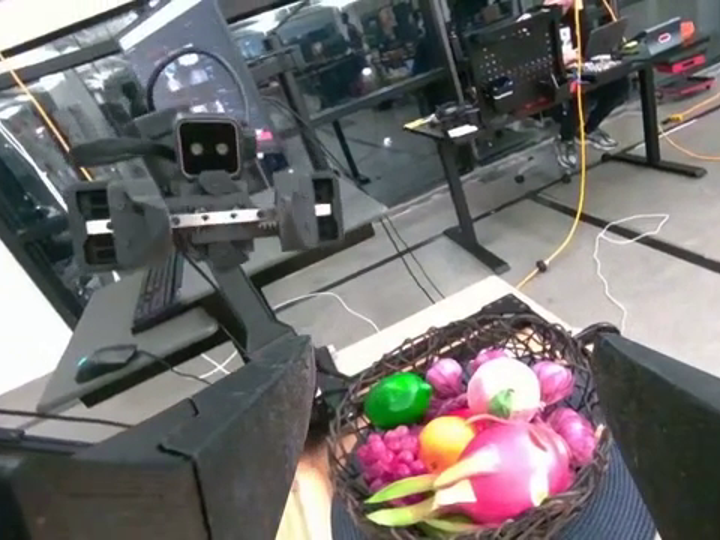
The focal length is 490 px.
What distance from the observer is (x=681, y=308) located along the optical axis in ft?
5.976

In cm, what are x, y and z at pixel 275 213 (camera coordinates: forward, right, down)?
(38.4, -6.4, -4.3)

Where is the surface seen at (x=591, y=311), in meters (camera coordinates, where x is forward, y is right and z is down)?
(2.006, 1.003, 0.178)

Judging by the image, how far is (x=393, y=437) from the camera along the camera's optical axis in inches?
19.92

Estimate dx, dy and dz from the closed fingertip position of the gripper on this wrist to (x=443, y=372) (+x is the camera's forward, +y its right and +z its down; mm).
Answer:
(478, 79, 107)

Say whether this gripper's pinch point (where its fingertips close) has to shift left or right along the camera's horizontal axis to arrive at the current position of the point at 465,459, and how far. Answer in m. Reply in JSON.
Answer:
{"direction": "right", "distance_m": 0.066}

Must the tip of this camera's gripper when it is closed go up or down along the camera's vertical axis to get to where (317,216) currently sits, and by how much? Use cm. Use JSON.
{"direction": "up", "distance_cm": 6.0}

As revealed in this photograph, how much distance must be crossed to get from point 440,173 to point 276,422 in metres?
3.907

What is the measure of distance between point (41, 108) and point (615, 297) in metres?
3.480

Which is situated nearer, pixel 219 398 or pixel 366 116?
pixel 219 398

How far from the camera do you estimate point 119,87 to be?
334.3 cm

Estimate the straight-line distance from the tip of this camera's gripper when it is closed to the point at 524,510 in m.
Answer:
0.341

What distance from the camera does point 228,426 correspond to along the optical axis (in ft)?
0.224

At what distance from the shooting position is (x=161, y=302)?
45.61 inches

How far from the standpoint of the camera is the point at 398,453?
486 mm

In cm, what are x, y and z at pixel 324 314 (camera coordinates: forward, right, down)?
(281.6, -19.3, 25.1)

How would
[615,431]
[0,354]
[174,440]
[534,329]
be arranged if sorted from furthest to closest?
[0,354] → [534,329] → [615,431] → [174,440]

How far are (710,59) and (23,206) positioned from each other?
19.042ft

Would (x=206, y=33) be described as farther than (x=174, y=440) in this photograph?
Yes

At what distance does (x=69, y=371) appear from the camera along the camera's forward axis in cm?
105.6

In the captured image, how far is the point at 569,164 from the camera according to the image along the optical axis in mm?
3235

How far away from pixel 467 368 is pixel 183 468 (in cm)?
58.5

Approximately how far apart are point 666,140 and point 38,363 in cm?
454.2

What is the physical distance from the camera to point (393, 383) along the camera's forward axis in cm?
57.1

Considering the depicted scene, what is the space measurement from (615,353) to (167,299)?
1169mm

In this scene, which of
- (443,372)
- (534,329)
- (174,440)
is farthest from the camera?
(534,329)

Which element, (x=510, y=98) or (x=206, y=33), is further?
(x=510, y=98)
